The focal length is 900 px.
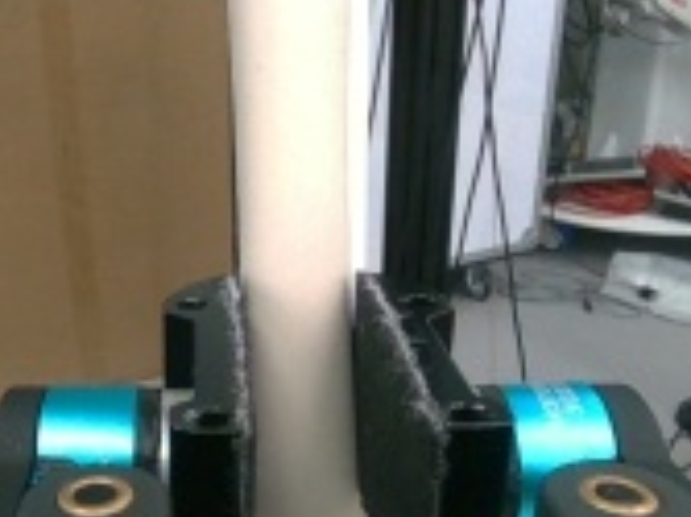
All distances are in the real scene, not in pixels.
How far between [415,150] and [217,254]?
2.488ft

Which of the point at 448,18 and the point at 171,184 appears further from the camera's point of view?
the point at 171,184

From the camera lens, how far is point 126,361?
6.581 ft

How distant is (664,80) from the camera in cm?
293.5

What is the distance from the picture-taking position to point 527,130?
104.25 inches

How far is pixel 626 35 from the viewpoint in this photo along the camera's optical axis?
293.1 cm

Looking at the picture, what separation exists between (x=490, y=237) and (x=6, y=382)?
1.37 metres

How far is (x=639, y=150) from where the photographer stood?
300.1 cm

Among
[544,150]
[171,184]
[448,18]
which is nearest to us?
[448,18]

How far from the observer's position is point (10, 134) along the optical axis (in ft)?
5.77

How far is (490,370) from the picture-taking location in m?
2.19

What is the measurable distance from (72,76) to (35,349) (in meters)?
0.60

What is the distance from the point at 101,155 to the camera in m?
1.85

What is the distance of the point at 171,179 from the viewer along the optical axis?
1926 millimetres

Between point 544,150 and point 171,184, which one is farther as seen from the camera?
point 544,150

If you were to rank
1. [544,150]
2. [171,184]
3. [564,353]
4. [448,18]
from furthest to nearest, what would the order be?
[544,150] > [564,353] > [171,184] > [448,18]

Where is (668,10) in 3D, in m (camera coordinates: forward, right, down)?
(2.719, 0.880, -0.686)

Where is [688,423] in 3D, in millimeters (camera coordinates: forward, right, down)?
(1956, 695, 345)

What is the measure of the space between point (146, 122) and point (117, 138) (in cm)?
7.0

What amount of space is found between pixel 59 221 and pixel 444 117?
89.0cm

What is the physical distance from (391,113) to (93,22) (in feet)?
2.38

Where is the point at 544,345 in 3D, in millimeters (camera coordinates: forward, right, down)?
(2326, 482, 220)
